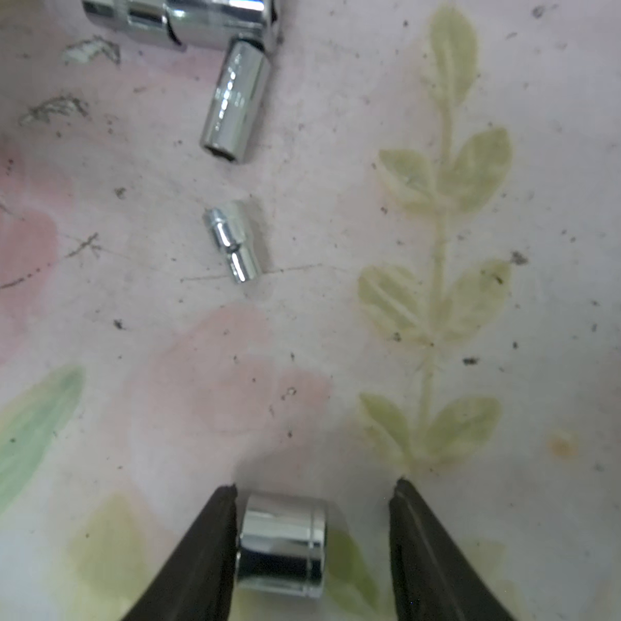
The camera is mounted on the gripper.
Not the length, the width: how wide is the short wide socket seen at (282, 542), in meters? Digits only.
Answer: 0.022
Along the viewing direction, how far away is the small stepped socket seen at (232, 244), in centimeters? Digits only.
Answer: 9.5
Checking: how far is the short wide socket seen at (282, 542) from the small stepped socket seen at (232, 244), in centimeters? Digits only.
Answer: 7.2
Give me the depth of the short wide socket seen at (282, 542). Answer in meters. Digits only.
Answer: 0.087
